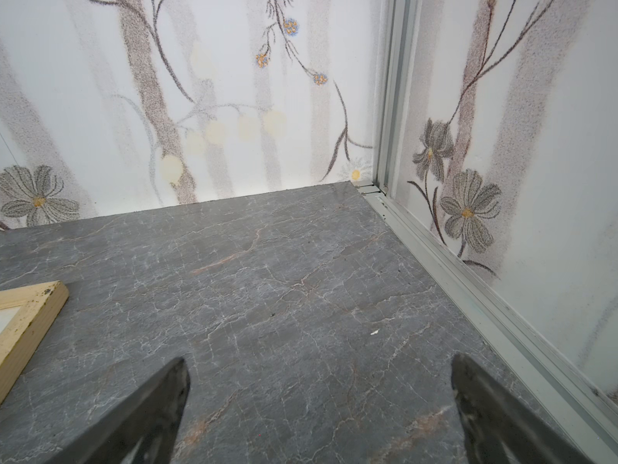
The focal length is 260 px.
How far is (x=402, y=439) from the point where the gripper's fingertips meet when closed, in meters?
0.137

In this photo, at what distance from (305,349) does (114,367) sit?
16.4cm

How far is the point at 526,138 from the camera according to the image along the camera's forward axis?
0.853ft

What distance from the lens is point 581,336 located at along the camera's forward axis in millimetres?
244

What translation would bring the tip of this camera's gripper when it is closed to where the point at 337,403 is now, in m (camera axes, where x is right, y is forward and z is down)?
(0.019, 0.107, 0.075)

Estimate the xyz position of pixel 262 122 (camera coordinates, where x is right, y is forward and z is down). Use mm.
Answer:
(-80, 460, -182)

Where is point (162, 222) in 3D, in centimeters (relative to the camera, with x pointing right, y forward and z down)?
(-22.8, 41.8, -1.5)

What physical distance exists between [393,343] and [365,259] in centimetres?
11.0

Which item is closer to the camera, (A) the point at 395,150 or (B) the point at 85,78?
(B) the point at 85,78

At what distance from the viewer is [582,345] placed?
9.62 inches

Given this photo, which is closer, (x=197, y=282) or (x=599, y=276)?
(x=599, y=276)

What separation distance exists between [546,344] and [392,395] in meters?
0.205

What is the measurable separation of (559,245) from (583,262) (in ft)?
0.074

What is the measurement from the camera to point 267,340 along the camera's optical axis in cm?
24.6

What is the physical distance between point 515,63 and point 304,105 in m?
0.307

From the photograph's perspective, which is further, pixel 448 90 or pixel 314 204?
pixel 314 204

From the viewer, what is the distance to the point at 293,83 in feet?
1.454

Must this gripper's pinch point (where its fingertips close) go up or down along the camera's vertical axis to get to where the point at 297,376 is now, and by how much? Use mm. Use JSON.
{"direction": "down", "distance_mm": 64}

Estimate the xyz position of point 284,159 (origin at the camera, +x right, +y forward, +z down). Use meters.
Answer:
(-0.045, 0.499, -0.130)

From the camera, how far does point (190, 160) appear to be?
1.515 feet

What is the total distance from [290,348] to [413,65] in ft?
1.426

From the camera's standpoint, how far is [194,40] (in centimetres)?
38.6

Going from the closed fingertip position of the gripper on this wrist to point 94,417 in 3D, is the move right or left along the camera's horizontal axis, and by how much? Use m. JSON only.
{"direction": "left", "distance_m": 0.162}

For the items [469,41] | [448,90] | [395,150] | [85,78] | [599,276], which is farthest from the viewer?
[395,150]

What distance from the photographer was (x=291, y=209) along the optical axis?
1.412 ft

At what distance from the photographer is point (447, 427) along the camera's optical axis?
0.185 m

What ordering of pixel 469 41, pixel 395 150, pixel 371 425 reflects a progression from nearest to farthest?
pixel 371 425 < pixel 469 41 < pixel 395 150
